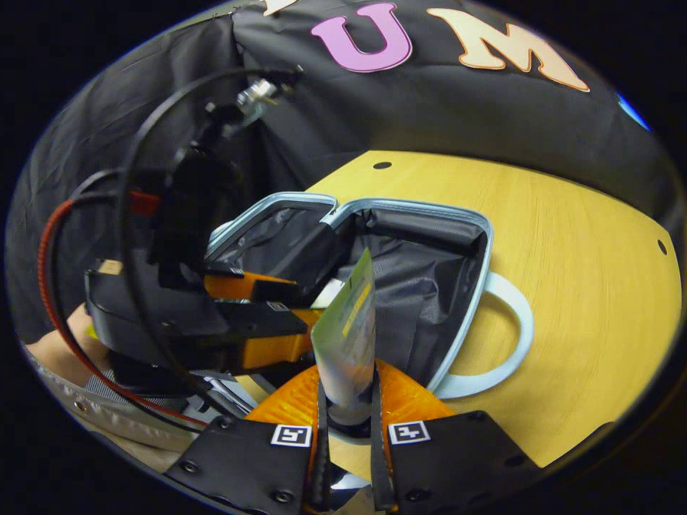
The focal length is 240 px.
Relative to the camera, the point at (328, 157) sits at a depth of 0.736 metres.
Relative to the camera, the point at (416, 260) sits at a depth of 0.319 metres.
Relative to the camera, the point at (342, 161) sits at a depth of 0.736 metres.
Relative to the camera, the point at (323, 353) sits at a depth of 0.083 metres.
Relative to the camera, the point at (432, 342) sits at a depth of 0.221 metres.
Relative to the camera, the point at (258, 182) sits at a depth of 0.797 metres.
